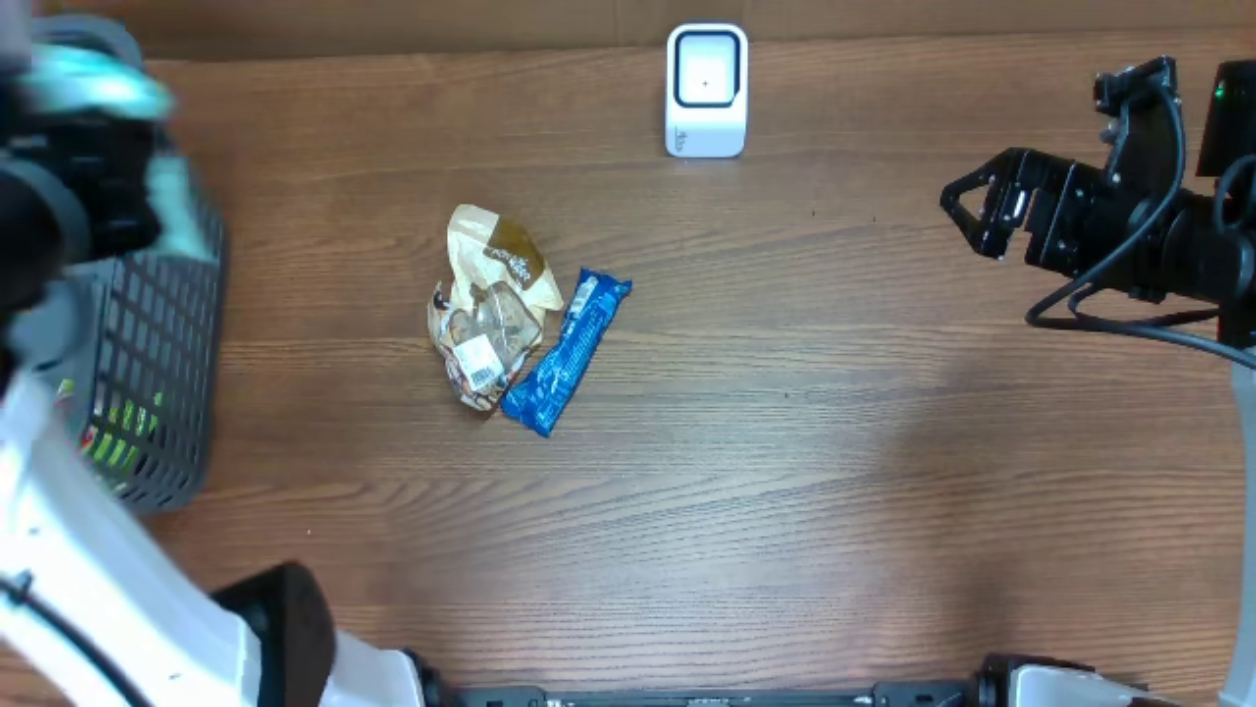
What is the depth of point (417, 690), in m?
0.686
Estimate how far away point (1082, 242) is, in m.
0.541
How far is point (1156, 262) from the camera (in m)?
0.498
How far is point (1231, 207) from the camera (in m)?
0.472
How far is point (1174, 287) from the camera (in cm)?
49.8
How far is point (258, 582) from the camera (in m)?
0.472
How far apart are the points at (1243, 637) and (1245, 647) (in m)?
0.005
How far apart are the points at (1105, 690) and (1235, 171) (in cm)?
32.3
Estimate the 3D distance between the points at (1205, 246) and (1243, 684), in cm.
20.2
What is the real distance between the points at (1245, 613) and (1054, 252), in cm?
22.5
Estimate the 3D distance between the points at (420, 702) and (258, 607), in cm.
25.9
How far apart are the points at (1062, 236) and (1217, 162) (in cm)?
9.4
